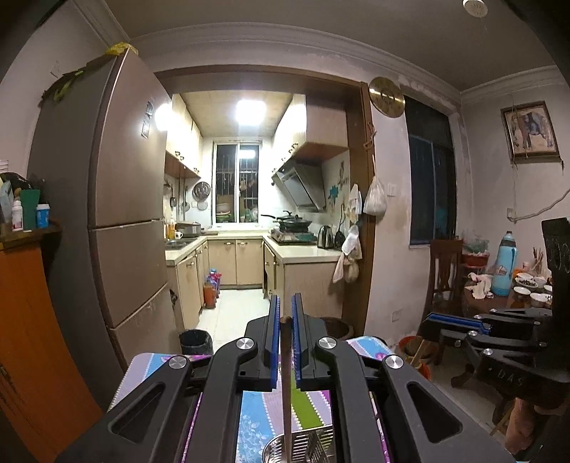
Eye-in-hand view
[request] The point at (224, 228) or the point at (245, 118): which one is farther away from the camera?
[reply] I'd go with the point at (224, 228).
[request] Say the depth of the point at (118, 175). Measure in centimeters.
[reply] Roughly 59.9 cm from the viewpoint.
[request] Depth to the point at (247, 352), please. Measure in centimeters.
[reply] Depth: 7.4 cm.
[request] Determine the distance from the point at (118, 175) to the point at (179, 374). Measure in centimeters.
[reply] About 83.4 cm, straight-line.
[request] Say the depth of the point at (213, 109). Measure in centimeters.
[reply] 212.7 cm from the camera.
